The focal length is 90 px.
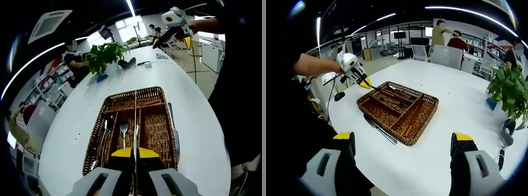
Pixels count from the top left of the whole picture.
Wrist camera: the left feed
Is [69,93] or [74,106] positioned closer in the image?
[74,106]

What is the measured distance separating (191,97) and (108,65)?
63.1cm

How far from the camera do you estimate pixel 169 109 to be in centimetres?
29.9

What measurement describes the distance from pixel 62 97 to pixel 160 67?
267.1cm

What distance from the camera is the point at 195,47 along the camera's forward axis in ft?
6.863

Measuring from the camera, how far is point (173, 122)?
0.853 ft

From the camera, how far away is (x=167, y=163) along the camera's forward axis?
176 mm

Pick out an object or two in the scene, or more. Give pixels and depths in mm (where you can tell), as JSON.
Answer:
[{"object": "brown wicker basket", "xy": [157, 122], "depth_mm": 272}, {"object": "spoon", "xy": [105, 132], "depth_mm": 300}, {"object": "fork", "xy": [123, 131], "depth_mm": 274}, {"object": "white table", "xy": [77, 110], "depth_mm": 498}, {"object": "potted plant", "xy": [104, 55], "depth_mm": 518}, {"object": "knife", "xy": [135, 118]}]

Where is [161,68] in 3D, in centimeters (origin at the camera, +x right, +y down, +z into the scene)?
(18.0, -25.9, 54.5)

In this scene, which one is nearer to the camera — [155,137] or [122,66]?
[155,137]

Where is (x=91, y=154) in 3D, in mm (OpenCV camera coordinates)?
(-146, 159, 221)

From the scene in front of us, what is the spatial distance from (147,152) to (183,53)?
3.950m

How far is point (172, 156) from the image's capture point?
165mm

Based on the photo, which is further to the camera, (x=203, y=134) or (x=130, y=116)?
(x=130, y=116)

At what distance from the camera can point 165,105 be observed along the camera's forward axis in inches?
10.01

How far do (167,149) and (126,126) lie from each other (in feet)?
0.495

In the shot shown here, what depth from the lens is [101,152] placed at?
0.246 metres

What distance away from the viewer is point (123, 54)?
139.6 centimetres
